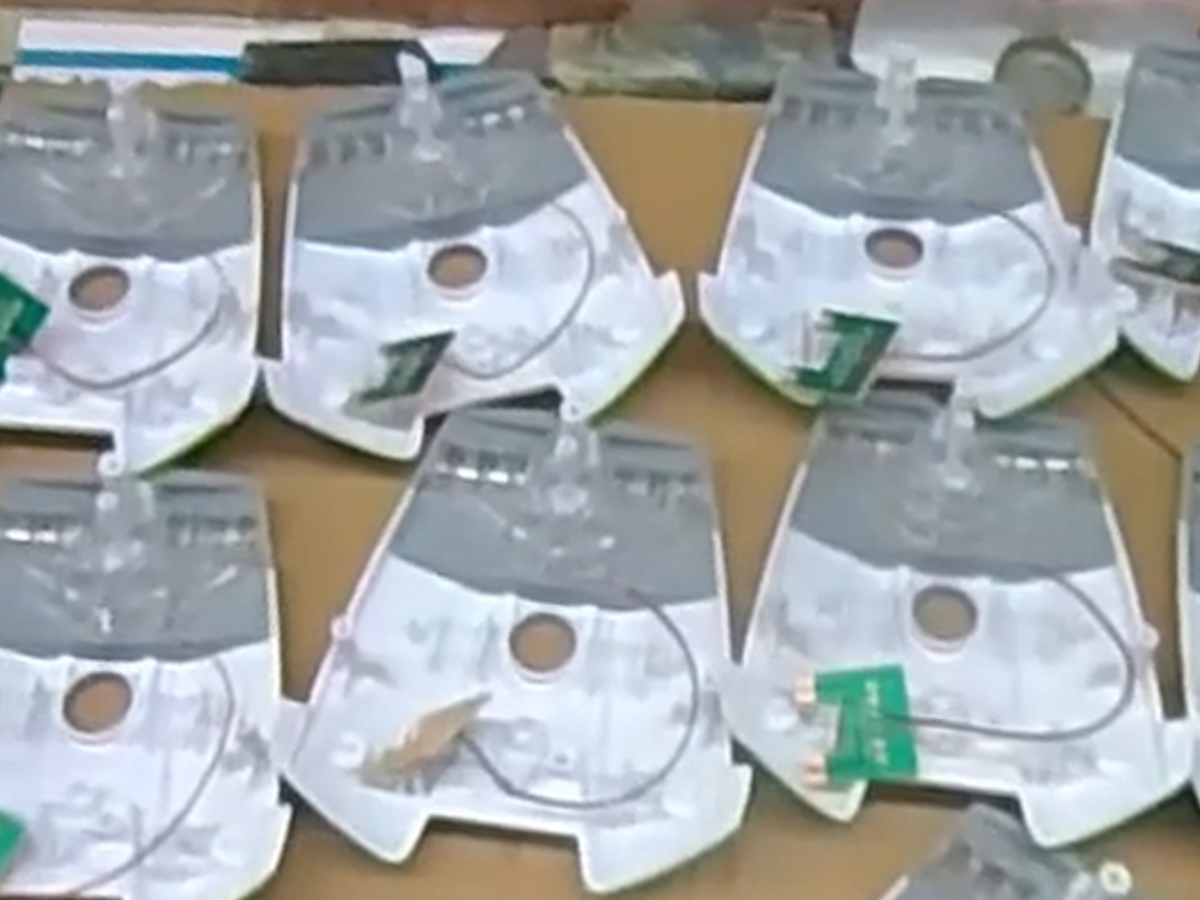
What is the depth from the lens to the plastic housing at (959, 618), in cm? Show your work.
Edges: (731, 724), (1187, 727)
Physical span across the line of sight ≈ 10.9 cm
Apparent span = √((1187 − 731)² + (727 − 724)²) = 456 px
Focal length ≈ 1780 px
Distance from the camera = focal length × physical span / apparent span = 1780 × 10.9 / 456 = 42.5 cm
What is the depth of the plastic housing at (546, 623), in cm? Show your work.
Edges: (586, 424), (589, 891)
Physical span across the line of sight ≈ 11.0 cm
Apparent span = √((589 − 586)² + (891 − 424)²) = 467 px
Distance from the camera = focal length × physical span / apparent span = 1780 × 11.0 / 467 = 41.9 cm
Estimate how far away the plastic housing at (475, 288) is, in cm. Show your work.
Edges: (280, 278), (680, 280)
Physical span across the line of sight ≈ 10.6 cm
Apparent span = √((680 − 280)² + (280 − 278)²) = 400 px
Distance from the camera = focal length × physical span / apparent span = 1780 × 10.6 / 400 = 47.2 cm
